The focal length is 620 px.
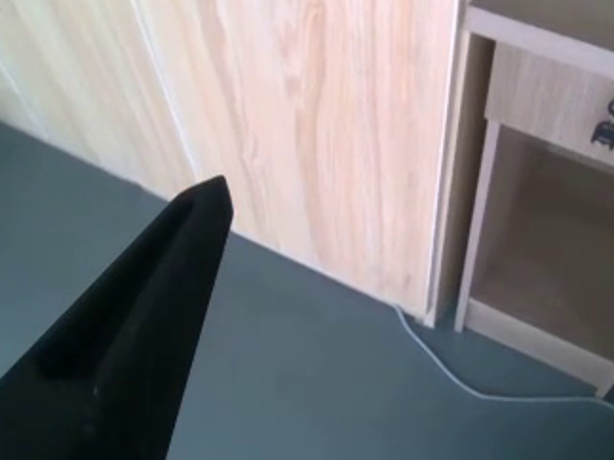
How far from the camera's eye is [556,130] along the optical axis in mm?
643

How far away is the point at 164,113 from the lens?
1.033 metres

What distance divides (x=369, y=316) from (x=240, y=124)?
0.494 meters

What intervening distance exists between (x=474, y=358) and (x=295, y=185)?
49.1 centimetres

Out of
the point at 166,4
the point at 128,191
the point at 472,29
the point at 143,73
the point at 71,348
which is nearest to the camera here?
the point at 71,348

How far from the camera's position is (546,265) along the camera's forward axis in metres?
1.099

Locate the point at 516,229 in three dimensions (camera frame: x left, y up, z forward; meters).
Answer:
(-0.399, 0.000, 1.145)

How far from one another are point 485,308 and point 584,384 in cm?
25.3

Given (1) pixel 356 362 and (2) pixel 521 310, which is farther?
(1) pixel 356 362

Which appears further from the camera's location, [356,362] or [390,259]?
[356,362]

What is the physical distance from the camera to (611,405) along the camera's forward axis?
3.545ft

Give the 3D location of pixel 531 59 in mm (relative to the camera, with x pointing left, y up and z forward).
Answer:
(-224, 170, 595)

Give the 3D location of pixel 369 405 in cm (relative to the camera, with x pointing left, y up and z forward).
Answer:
(-11.6, -31.9, 113.0)

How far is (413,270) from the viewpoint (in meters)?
1.003

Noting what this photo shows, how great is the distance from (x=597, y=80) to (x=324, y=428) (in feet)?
2.559

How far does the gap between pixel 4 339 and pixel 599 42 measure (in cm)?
118.3

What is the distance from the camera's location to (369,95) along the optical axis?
73.6 centimetres

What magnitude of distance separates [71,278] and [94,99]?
40.6cm

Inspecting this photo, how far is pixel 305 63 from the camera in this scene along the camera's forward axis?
0.755 metres

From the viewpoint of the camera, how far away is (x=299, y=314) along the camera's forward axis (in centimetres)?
125.4

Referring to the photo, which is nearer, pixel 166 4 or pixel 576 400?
pixel 166 4

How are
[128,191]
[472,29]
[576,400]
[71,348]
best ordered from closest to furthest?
[71,348] < [472,29] < [576,400] < [128,191]

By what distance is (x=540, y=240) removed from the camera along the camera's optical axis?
1129 mm
